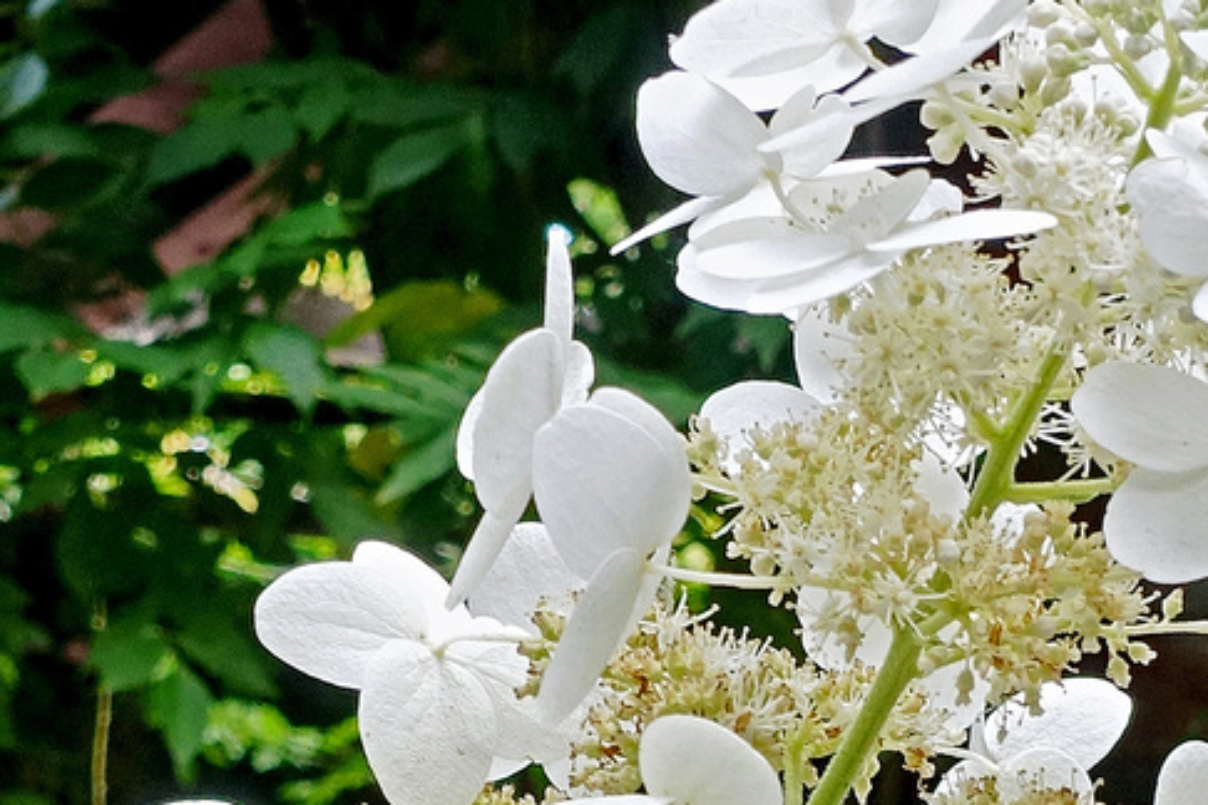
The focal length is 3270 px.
Please tell me how long the white hydrangea flower seen at column 518, row 421 is.
Answer: 40 millimetres
